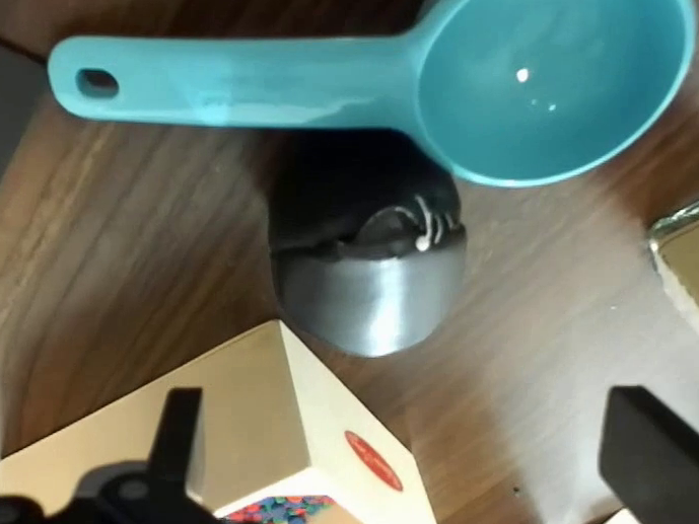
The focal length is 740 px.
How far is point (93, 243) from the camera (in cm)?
22.6
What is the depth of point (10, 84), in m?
0.182
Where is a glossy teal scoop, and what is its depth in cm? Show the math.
Pixel: (528, 80)
Opposite edges: (48, 66), (688, 66)
Span in the image = 688 − 48 = 640 px
Real span ≈ 14.5 cm
Distance = focal length × real span ÷ span in the image = 740 × 14.5 ÷ 640 = 16.8 cm
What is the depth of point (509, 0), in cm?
16.5
